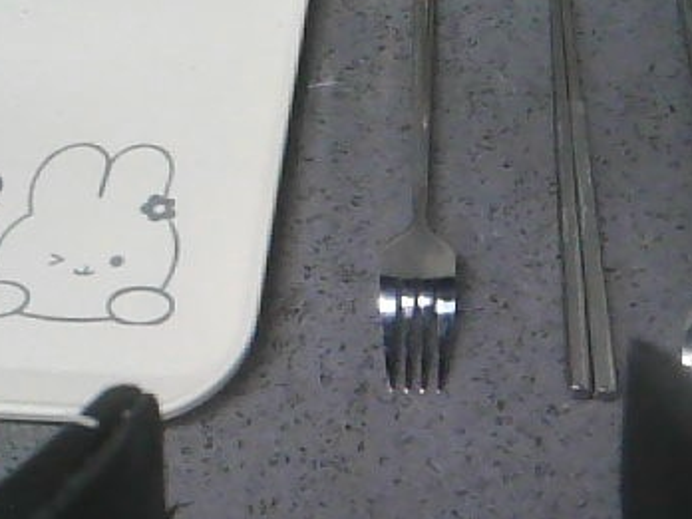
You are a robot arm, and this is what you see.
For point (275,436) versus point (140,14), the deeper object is point (140,14).
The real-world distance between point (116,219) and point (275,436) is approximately 9.6 centimeters.
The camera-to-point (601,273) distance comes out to 31.4 centimeters.
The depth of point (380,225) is 32.8 centimeters.
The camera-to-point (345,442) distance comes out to 28.9 centimeters.
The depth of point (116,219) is 33.3 centimeters.
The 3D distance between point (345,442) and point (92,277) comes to 10.0 centimeters.
